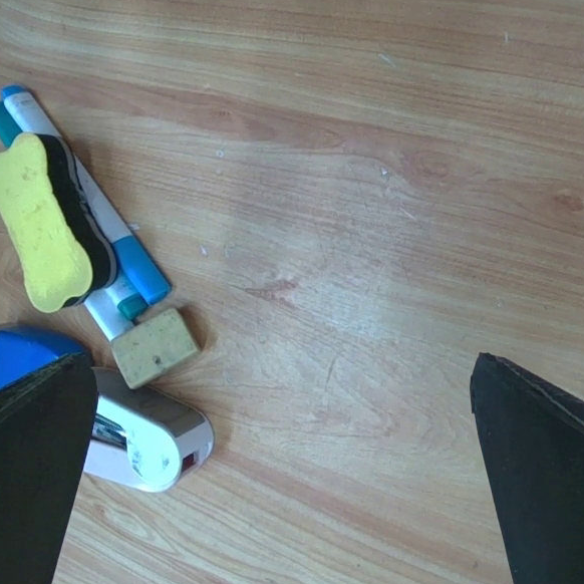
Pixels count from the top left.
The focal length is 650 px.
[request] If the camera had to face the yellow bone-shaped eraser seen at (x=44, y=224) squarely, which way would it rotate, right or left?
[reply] Left
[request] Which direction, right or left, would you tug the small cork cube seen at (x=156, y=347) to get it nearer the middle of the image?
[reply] Right
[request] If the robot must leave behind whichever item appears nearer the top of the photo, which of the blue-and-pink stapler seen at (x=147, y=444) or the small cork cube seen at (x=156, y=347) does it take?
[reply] The blue-and-pink stapler
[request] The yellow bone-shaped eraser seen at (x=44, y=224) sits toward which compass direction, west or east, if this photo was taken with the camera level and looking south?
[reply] East
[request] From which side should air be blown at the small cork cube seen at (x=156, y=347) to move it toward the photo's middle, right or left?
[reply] Left
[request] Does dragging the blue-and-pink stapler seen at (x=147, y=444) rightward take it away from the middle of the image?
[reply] No
